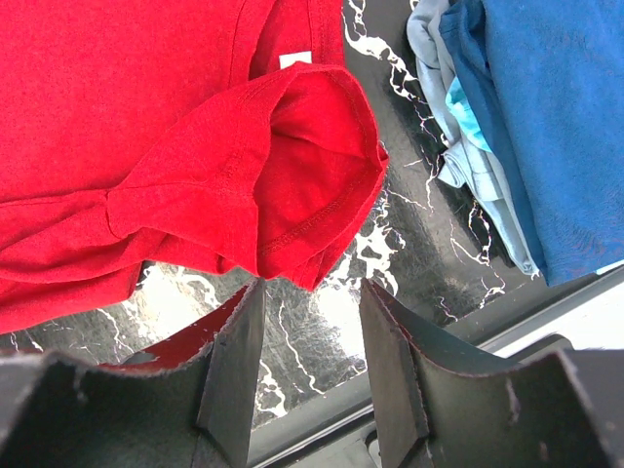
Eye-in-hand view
Determine how far the end effector tips are from the red cloth at [161, 140]. [centimetres] Reply in plain English. Distance is 15.2 cm.
